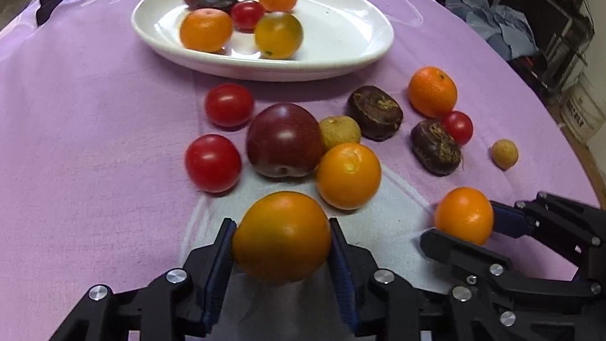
Operator: To slide the red cherry tomato at (212, 159) toward the wrinkled dark brown fruit at (378, 116), which way should I push it, right or left, from the camera's view?
Robot: right
Operator: If an outpainting tool extended the scene outward past the wrinkled dark brown fruit at (378, 116), away from the red cherry tomato at (212, 159), which border would grow, left or right?
Robot: right
